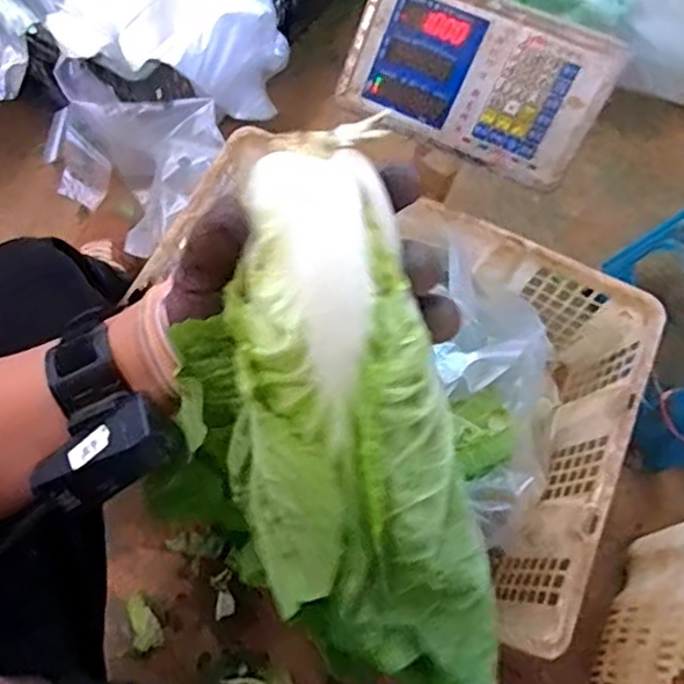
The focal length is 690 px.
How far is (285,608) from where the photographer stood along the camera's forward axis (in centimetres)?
27.9

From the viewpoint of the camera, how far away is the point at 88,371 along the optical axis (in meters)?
0.335

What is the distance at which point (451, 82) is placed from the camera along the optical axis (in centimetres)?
68.1

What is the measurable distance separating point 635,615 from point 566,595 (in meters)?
0.182

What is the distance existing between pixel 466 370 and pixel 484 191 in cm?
62.0

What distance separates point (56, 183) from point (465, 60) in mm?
612

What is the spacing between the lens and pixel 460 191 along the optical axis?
1.040 meters

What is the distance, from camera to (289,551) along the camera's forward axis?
290 mm

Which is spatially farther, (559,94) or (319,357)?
(559,94)

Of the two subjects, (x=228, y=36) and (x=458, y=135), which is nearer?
(x=458, y=135)

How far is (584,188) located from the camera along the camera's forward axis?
1.051 meters

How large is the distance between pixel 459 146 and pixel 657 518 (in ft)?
1.617

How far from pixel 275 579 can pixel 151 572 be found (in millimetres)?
594

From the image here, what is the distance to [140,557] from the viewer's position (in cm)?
82.6

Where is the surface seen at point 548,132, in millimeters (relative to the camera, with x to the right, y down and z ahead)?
(193, -202, 673)

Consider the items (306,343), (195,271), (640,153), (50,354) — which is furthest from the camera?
(640,153)

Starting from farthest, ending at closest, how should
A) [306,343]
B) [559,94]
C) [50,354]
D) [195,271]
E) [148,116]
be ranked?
[148,116], [559,94], [50,354], [195,271], [306,343]

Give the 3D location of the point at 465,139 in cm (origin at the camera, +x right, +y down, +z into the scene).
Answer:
(12.0, -20.5, 69.9)

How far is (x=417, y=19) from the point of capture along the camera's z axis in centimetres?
65.7

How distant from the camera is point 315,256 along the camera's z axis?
0.860ft

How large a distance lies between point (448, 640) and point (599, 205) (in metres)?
0.886

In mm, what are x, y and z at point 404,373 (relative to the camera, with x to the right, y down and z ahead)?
(22, 11, 271)
